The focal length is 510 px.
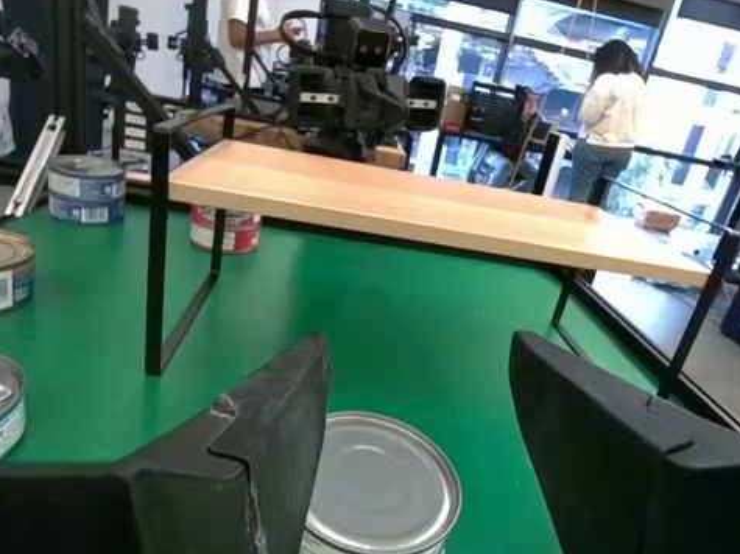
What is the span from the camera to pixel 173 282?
0.508m

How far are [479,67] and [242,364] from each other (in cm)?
380.2

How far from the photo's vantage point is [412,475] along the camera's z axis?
244mm

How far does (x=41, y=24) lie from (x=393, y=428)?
727 mm

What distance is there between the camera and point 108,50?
0.652 metres

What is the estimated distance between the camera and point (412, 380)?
1.402 ft

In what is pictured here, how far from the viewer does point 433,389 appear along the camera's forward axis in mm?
421

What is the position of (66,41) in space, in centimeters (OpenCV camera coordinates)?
(-39.6, -30.8, 64.7)

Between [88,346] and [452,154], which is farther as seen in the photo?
[452,154]

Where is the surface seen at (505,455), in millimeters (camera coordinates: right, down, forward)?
(98, 128, 359)

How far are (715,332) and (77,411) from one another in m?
3.286

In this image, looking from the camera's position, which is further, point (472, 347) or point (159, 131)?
point (472, 347)

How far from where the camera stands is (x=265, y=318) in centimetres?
47.6

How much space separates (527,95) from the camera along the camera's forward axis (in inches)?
136.45

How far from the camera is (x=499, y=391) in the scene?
435 millimetres

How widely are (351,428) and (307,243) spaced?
17.68 inches

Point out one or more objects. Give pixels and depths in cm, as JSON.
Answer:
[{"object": "silver pull-tab lid", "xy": [374, 481], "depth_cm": 23.7}]

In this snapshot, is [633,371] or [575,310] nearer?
[633,371]
